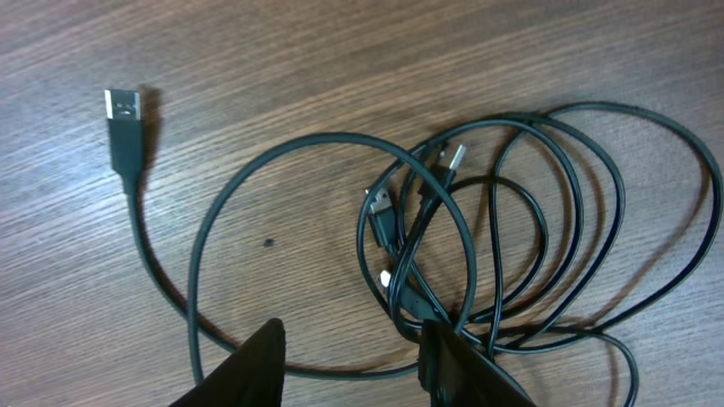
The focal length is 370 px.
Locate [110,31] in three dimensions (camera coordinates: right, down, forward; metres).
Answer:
(-0.115, -0.080, 0.168)

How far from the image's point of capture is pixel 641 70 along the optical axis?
169 mm

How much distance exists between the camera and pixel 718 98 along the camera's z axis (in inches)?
6.74

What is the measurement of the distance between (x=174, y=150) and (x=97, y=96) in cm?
4.4

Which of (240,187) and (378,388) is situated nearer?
(240,187)

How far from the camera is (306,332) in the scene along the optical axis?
198mm

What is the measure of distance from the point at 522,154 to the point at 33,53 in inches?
9.32

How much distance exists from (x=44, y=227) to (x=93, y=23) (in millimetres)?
106

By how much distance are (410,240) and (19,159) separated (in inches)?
7.76

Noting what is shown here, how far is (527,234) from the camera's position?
0.608ft

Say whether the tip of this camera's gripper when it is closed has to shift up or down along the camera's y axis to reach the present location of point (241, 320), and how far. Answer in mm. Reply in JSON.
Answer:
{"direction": "down", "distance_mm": 29}

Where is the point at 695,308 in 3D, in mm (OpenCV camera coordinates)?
(178, 56, 192)

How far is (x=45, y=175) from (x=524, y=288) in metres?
0.25

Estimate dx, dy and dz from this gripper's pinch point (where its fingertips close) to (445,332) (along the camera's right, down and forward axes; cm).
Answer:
(2.0, -0.5, -1.2)

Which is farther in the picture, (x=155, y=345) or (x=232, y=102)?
(x=155, y=345)

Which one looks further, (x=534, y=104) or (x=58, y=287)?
(x=58, y=287)

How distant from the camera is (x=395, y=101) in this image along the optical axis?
173mm

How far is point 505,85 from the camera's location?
171 mm

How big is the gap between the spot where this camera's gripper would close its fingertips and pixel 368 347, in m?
0.11

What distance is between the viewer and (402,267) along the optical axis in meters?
0.17

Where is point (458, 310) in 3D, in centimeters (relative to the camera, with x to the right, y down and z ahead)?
(5.3, 5.7, 19.4)

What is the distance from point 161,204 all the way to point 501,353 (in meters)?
0.19

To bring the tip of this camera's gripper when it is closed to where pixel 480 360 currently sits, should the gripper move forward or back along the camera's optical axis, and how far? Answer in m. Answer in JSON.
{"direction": "back", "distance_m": 0.024}

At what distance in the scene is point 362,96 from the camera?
173 millimetres

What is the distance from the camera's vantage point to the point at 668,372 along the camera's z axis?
0.20m
